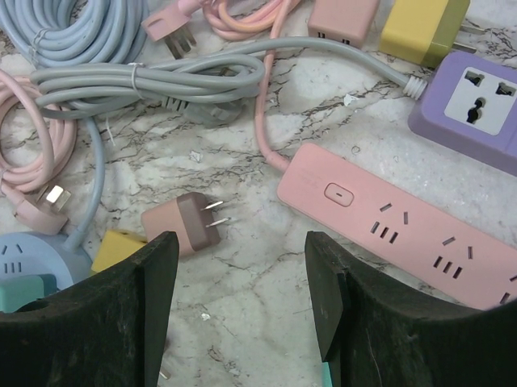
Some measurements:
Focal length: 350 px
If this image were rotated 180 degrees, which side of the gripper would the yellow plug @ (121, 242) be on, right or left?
Right
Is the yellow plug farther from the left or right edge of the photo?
Right
